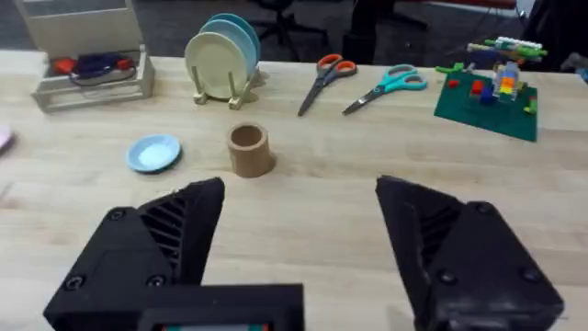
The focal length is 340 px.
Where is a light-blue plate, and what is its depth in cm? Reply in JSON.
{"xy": [153, 152], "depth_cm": 52.7}
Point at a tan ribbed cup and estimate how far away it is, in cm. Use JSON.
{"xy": [248, 142], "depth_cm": 50.3}
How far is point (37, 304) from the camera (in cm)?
37.4
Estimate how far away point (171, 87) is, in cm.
64.9
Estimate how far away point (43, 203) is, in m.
0.465
